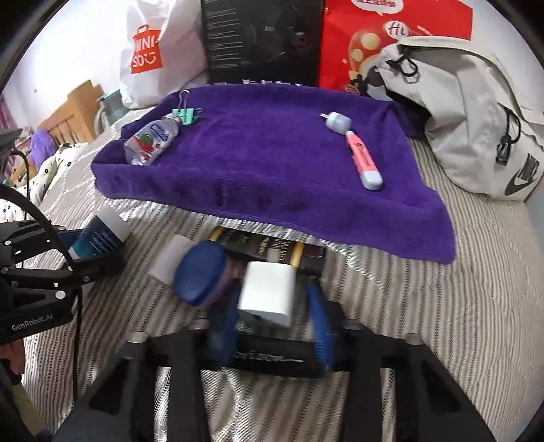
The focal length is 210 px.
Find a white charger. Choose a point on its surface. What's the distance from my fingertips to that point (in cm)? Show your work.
Where the fingertips would meet: pixel (277, 288), depth ~ 12.9 cm
White charger: pixel (267, 292), depth ~ 9.9 cm
Ahead = object depth - fingertip depth = 9.9 - 12.9 = -3.0 cm
Right of the fingertips ~ -0.5 cm
Down from the fingertips ~ -0.7 cm
Total distance = sqrt(ahead**2 + right**2 + down**2) = sqrt((-3.0)**2 + (-0.5)**2 + (-0.7)**2) = 3.1 cm
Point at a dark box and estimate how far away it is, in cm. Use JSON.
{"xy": [265, 245], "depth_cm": 13.2}
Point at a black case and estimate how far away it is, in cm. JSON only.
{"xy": [272, 354], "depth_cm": 9.3}
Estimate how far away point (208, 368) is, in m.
0.062
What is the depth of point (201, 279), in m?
0.093
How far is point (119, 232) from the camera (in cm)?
13.4
